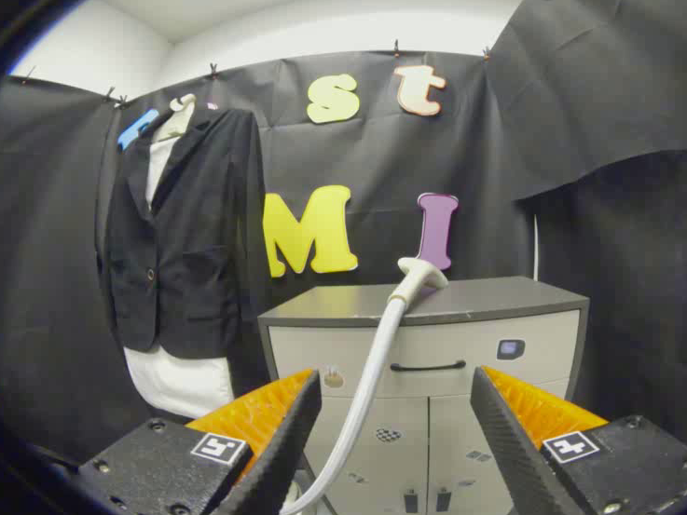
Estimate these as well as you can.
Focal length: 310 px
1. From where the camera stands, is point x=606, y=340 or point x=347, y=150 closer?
Point x=606, y=340 is closer to the camera.
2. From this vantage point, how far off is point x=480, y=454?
The camera is 435 mm from point x=480, y=454.
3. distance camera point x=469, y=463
Roughly 441 mm from the viewpoint.
